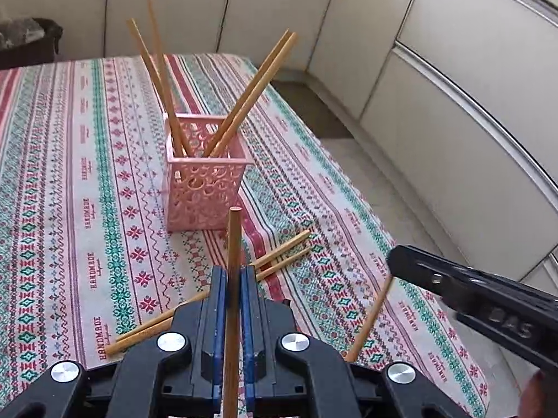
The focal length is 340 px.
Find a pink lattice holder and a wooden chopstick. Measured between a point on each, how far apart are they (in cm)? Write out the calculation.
Pink lattice holder: at (200, 189), depth ~ 32.4 cm
Wooden chopstick: at (258, 75), depth ~ 33.7 cm
Offset in the image plane ~ 13.1 cm
Depth offset = 33.7 - 32.4 = 1.3 cm
Distance = sqrt(offset in the image plane**2 + depth offset**2) = sqrt(13.1**2 + 1.3**2) = 13.2 cm
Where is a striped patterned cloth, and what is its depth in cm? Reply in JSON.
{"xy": [38, 249], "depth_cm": 30.2}
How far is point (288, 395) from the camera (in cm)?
6.5
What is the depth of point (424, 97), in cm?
83.1
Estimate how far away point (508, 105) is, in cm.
58.5
